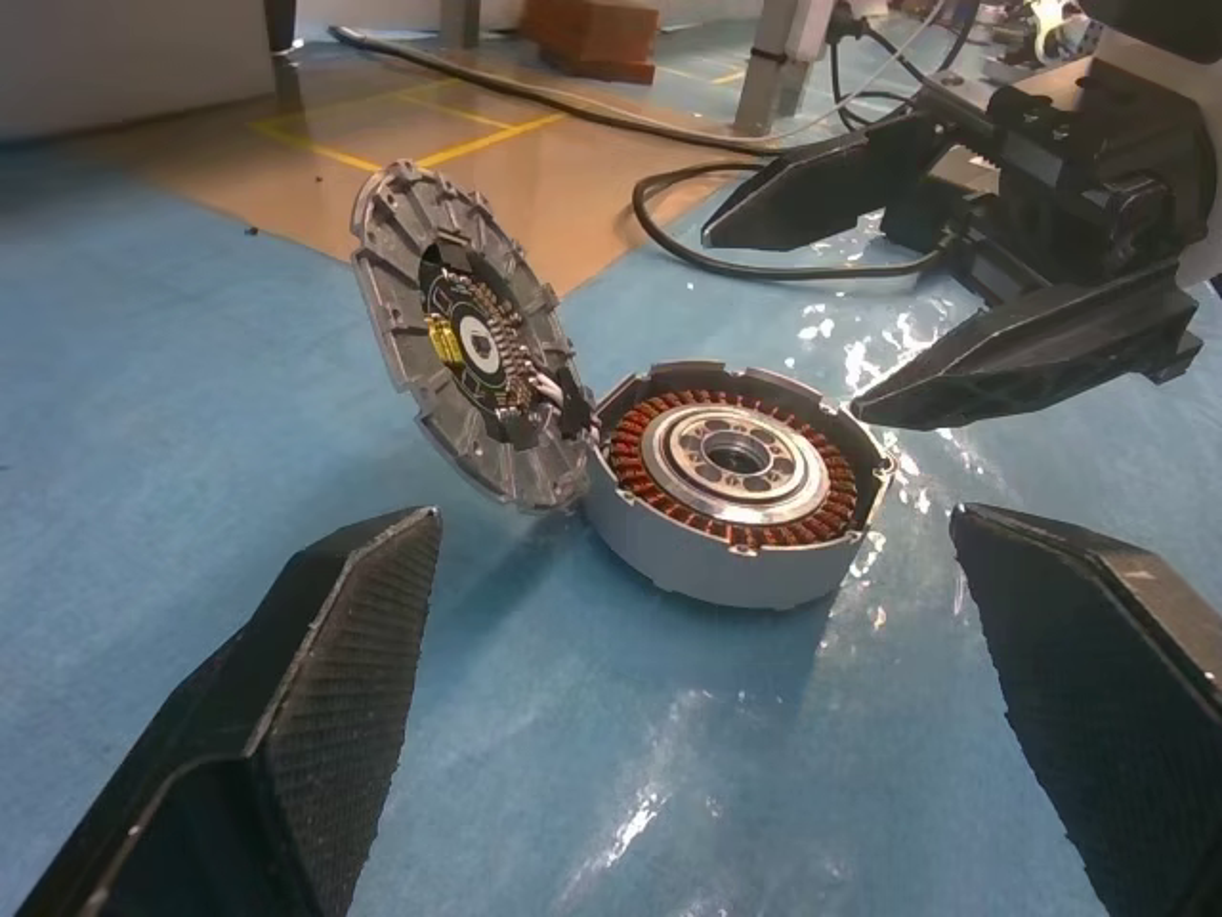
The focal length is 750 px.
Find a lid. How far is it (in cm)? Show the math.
Position in the image: (472, 342)
Endpoints: (417, 168), (531, 509)
Apparent size = √((531 - 417)² + (509 - 168)²) = 360 px
Real size ≈ 8.9 cm
Distance from the camera = focal length × real size / apparent size = 750 × 8.9 / 360 = 18.5 cm
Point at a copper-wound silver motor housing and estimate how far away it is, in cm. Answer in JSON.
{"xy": [732, 467], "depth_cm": 23.8}
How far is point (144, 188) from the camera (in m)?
0.387
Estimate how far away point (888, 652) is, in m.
0.211
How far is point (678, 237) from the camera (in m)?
0.447
